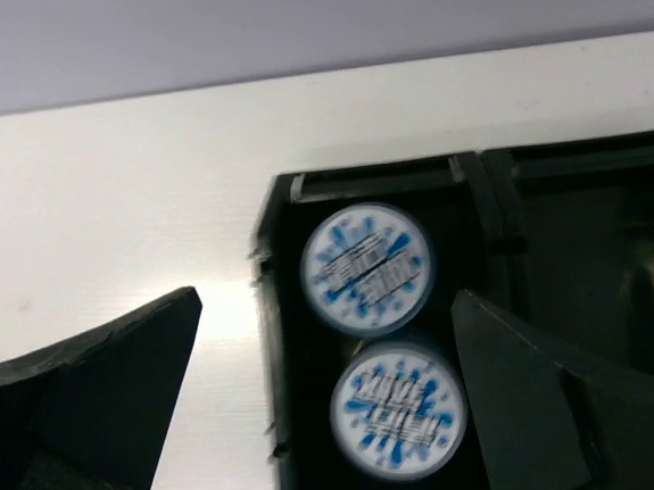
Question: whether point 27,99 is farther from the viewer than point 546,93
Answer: Yep.

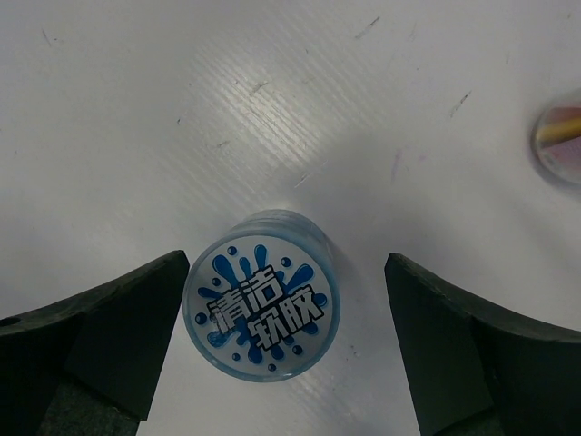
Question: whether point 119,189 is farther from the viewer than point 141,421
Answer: Yep.

